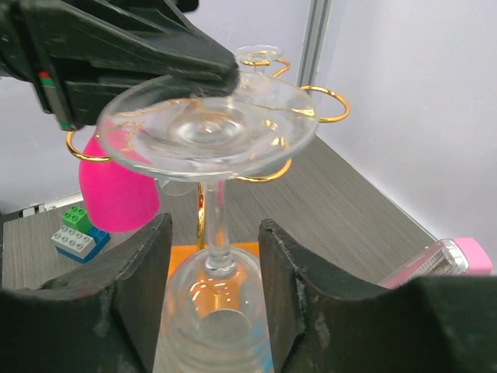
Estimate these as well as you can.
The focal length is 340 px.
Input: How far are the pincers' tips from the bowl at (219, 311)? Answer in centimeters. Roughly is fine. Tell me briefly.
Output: The bowl at (219, 311) sits 5 centimeters from the gripper's fingertips.
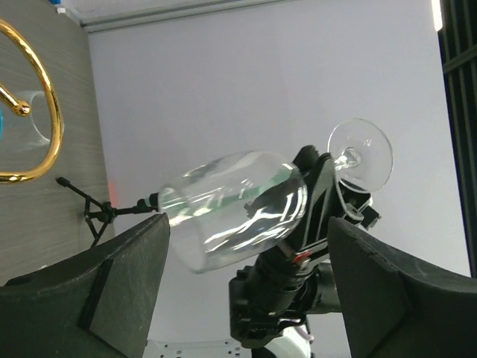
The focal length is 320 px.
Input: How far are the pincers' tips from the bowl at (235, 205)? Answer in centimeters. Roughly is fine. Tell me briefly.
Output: The bowl at (235, 205) sits 4 centimeters from the gripper's fingertips.
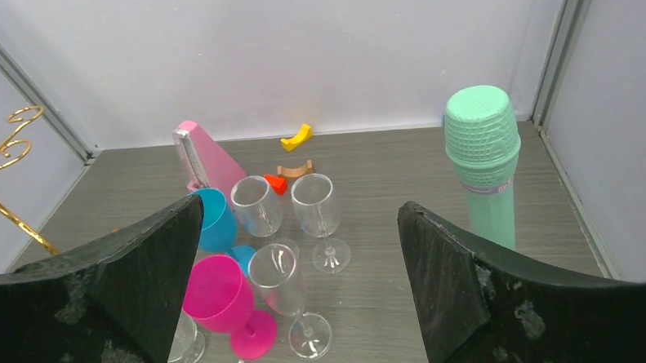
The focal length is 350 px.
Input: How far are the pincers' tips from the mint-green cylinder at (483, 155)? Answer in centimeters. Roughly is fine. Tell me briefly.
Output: The mint-green cylinder at (483, 155) sits 14 centimeters from the gripper's fingertips.
